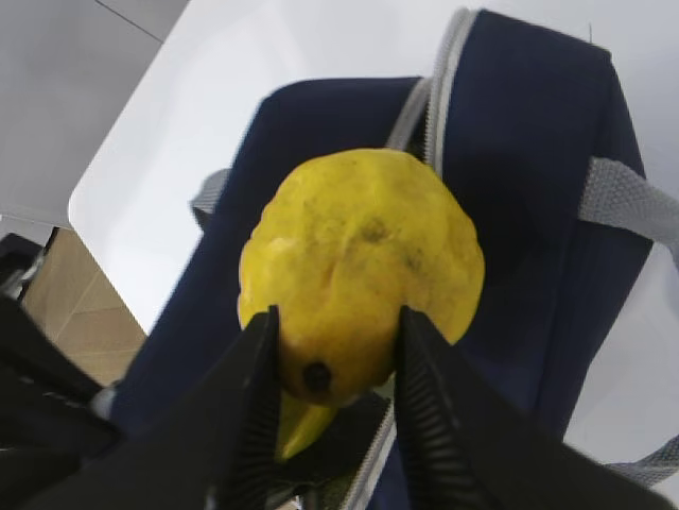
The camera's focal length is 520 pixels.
For this image, determine the depth of the spot at pixel (530, 284).
A: 33 cm
B: 17 cm
B: 17 cm
Work out how far the spot at pixel (361, 101) is from the camera's viewpoint.
A: 9 cm
B: 18 cm
C: 38 cm
D: 4 cm
B: 18 cm
How do the spot at pixel (550, 356) and the spot at pixel (123, 239) compare, which is closer to the camera?
A: the spot at pixel (550, 356)
B: the spot at pixel (123, 239)
A: the spot at pixel (550, 356)
Distance from camera to the spot at pixel (114, 341): does it exceed 100 cm?
A: No
B: Yes
B: Yes
From this vantage point, how far off is the spot at pixel (176, 258)?
A: 7 cm
B: 51 cm
C: 26 cm
D: 14 cm
B: 51 cm
At what distance from the camera does the spot at pixel (228, 78) appear?
A: 91 cm
B: 52 cm
B: 52 cm
How distant is the spot at pixel (228, 78) from the spot at pixel (361, 101)?
A: 38 cm
B: 21 cm
C: 12 cm
A: 38 cm
